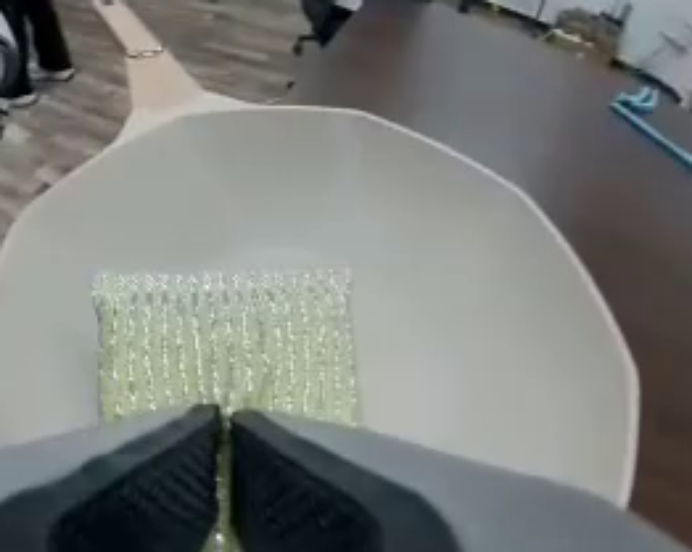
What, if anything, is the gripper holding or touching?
The gripper appears to be pinching a shiny, pale yellow-green ribbed cloth or scrubbing pad.
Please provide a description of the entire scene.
A gripper with dark jaws is positioned over a light-coloured pan that contains a shiny, pale yellow-green ribbed square. The pan is beside or on a dark brown table, on which a blue object is also visible. In the background there are a wood-patterned floor, part of a person's legs in dark trousers, and the base of a chair.
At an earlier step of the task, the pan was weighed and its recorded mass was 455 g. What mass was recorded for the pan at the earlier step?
The recorded mass of the pan was 455 g.
Find the distance between the spot at pixel (x=239, y=51) and the camera. (in cm)
209.3
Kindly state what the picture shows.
The picture shows a gripper at a shiny, pale yellow-green ribbed square inside a light-coloured pan, with a dark brown table and a wood-patterned floor behind it.
Need depth of the cloth @ (x=228, y=336) from the camera. (in cm)
13.1
